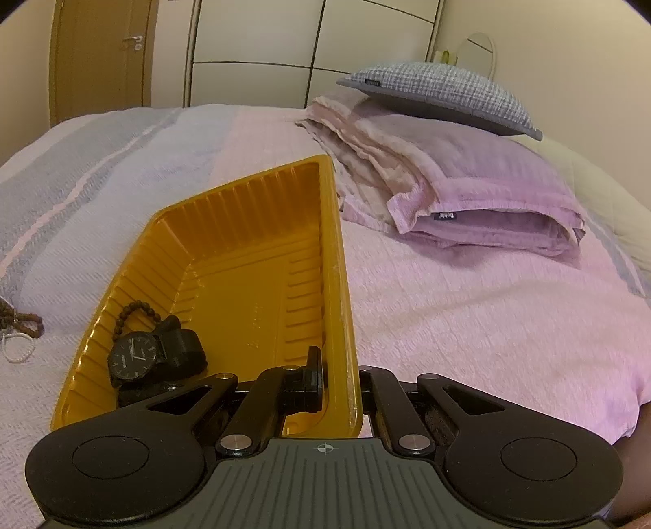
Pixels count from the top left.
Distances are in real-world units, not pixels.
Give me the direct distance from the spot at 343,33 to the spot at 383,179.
195.8 cm.
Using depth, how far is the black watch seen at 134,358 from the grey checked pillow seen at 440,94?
63.2 cm.
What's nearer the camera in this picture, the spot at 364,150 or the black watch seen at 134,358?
The black watch seen at 134,358.
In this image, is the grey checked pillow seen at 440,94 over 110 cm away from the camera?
No.
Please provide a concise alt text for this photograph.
A black gripper is positioned at a yellow tray holding a watch and a beaded bracelet on a bed.
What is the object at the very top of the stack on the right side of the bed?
A checked pillow
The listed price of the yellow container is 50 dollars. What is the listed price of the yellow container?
50 dollars
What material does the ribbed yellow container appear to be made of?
It appears to be made of plastic.
